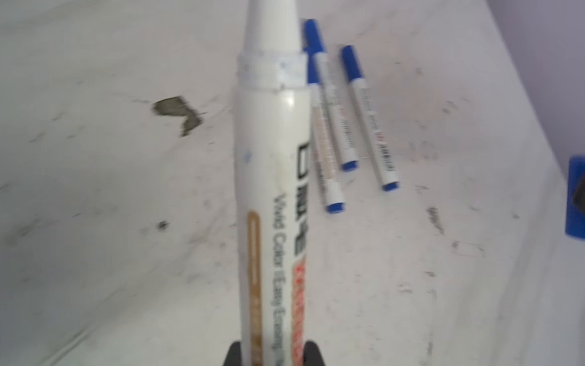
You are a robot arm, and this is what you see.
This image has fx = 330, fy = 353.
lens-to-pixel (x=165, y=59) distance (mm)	228
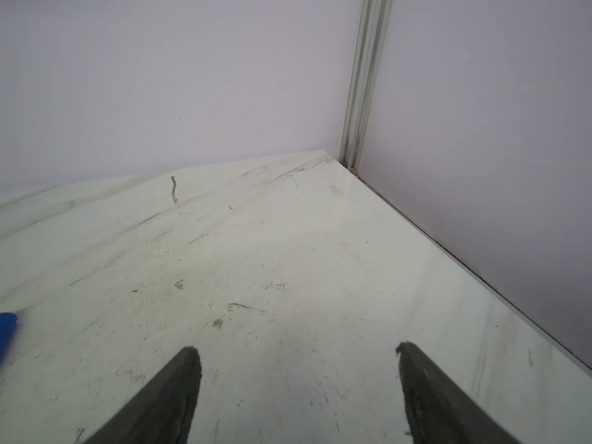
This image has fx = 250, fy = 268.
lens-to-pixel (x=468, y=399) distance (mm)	67
